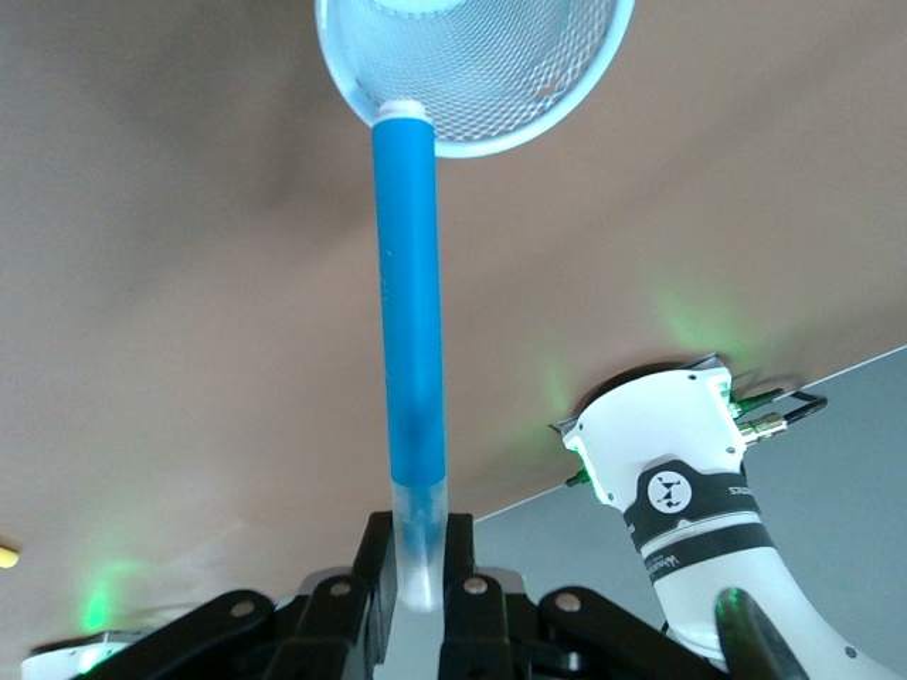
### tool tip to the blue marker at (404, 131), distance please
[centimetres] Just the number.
11.5

